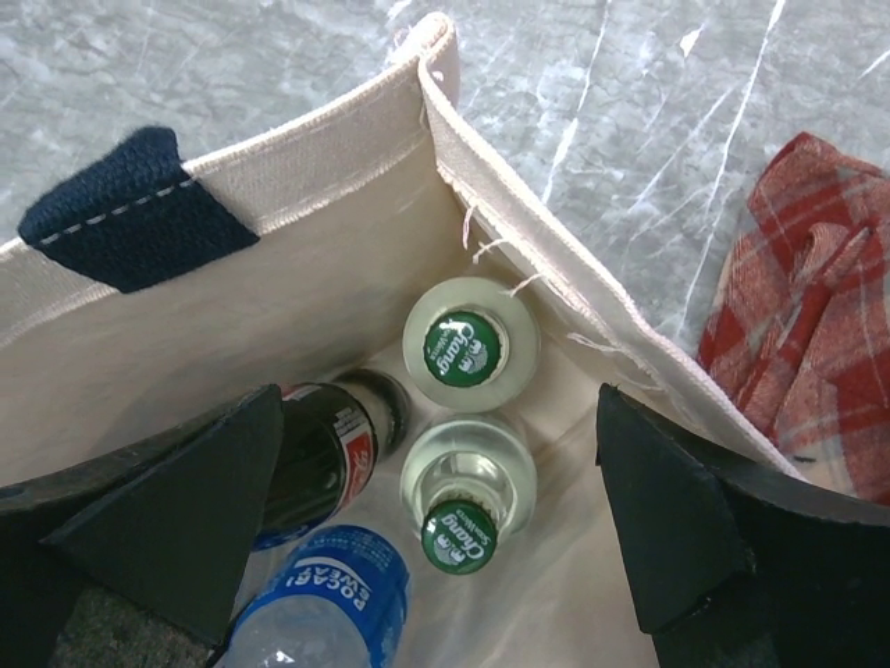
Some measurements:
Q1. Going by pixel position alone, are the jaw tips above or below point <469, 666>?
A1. above

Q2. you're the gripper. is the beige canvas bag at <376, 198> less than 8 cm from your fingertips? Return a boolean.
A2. true

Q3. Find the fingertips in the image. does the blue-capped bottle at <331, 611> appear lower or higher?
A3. lower

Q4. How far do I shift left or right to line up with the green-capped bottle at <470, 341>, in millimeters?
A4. right by 10 mm

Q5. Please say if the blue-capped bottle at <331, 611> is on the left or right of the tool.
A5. left

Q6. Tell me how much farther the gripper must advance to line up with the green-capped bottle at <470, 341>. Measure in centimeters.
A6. around 3.7 cm

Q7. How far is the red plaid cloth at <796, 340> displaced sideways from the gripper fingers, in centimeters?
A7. right by 20.2 cm

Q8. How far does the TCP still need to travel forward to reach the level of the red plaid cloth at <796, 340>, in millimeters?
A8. around 117 mm

